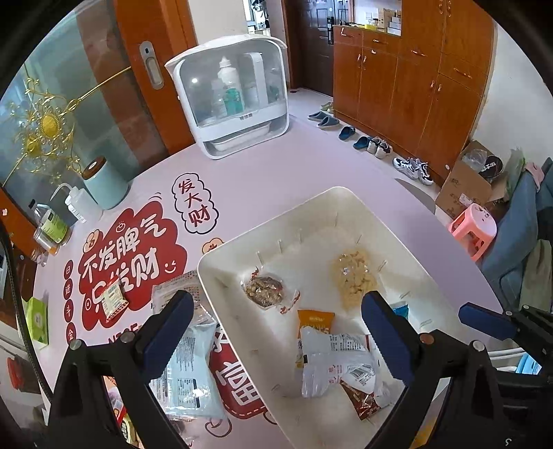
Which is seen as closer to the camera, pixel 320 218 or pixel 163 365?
pixel 163 365

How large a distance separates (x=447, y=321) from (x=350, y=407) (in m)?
0.17

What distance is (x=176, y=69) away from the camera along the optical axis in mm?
307

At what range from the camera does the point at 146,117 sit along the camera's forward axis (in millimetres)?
479

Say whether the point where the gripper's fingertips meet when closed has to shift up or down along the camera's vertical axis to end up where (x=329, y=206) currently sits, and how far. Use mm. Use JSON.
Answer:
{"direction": "up", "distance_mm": 79}

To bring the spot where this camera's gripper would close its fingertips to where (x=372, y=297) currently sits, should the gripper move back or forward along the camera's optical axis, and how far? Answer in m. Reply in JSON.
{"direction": "back", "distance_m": 0.030}

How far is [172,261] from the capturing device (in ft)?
1.21

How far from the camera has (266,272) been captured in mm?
336

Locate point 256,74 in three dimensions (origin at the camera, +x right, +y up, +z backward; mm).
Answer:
(-42, 366, -384)

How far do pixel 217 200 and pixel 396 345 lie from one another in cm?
42.8

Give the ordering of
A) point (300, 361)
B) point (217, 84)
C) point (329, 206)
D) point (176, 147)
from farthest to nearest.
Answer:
point (176, 147), point (217, 84), point (329, 206), point (300, 361)

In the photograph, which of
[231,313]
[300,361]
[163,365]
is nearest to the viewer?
[163,365]

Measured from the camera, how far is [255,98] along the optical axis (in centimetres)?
43.7

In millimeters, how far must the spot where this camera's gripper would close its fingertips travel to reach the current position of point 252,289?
169

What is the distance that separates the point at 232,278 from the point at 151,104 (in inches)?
21.41

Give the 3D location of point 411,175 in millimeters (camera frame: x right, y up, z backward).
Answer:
(1074, 462, -1386)

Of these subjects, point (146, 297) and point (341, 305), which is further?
point (146, 297)

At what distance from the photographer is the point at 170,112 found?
1.644ft

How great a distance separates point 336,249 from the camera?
13.61 inches

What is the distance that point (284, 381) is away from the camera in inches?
9.45

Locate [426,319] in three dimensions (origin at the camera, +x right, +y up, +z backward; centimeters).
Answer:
(22.4, -12.6, -23.7)

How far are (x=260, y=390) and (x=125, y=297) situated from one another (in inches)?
12.71

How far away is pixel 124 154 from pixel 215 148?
0.34 meters

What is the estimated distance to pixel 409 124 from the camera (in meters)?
1.29

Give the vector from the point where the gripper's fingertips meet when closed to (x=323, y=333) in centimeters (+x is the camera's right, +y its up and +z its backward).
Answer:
(5.9, -8.6, -10.4)

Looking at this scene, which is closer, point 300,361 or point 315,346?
point 315,346

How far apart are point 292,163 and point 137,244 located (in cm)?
40.6
